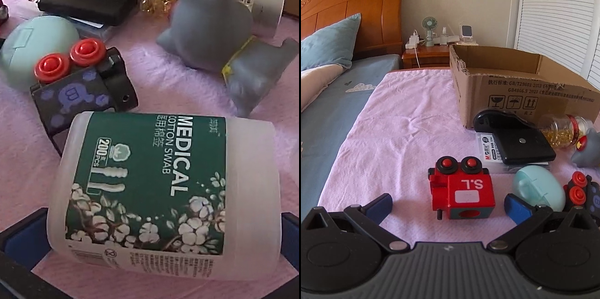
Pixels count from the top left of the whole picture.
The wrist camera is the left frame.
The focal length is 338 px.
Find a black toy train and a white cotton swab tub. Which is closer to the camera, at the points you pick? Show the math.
Black toy train: at (84, 92), depth ≈ 15.6 cm
White cotton swab tub: at (165, 192), depth ≈ 11.6 cm
Depths: 11.6 < 15.6
Answer: white cotton swab tub
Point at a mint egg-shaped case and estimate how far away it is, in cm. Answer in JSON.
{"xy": [34, 47], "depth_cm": 18.3}
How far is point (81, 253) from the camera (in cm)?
11.3
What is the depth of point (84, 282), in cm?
13.5
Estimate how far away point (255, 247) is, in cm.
10.6
